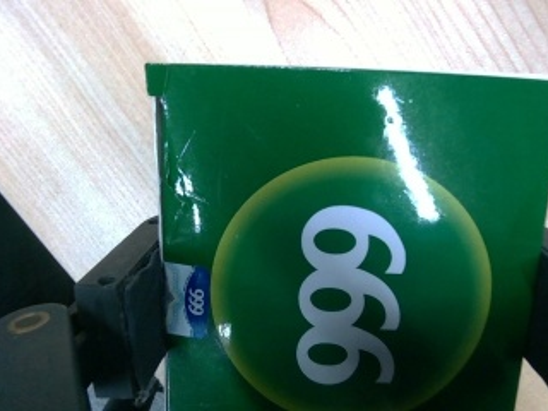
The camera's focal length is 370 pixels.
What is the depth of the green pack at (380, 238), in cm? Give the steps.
Real span: about 7.4 cm
Edge pixels: (162, 237), (541, 239)
Span in the image = sqrt((541 - 162)^2 + (239 - 237)^2) = 379 px
Depth = focal length * real span / span in the image = 370 * 7.4 / 379 = 7.2 cm
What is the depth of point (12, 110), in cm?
14.4
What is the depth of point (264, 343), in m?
0.076
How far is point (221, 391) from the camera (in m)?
0.079
